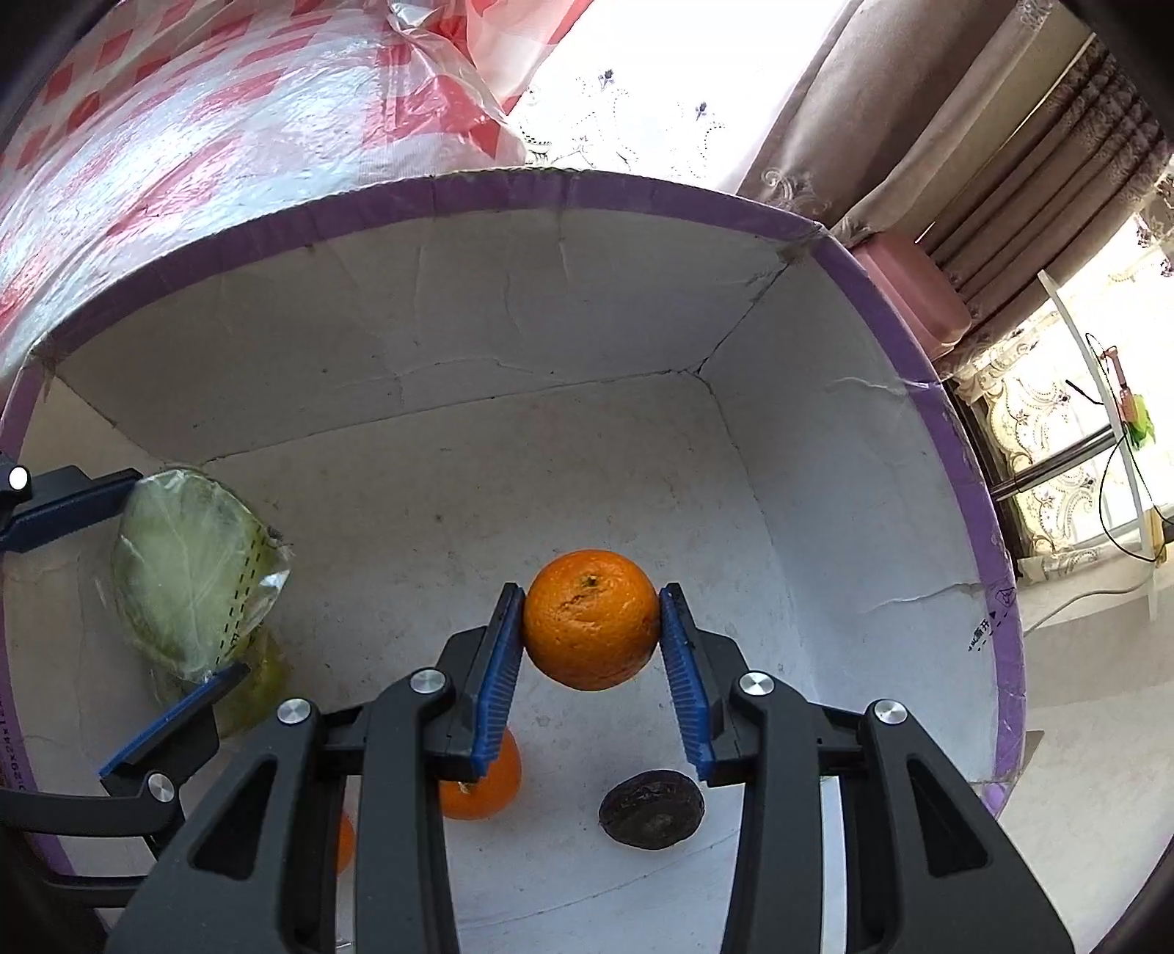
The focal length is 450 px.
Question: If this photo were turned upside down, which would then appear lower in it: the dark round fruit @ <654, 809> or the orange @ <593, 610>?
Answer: The orange

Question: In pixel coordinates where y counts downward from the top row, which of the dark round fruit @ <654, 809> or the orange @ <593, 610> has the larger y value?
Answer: The dark round fruit

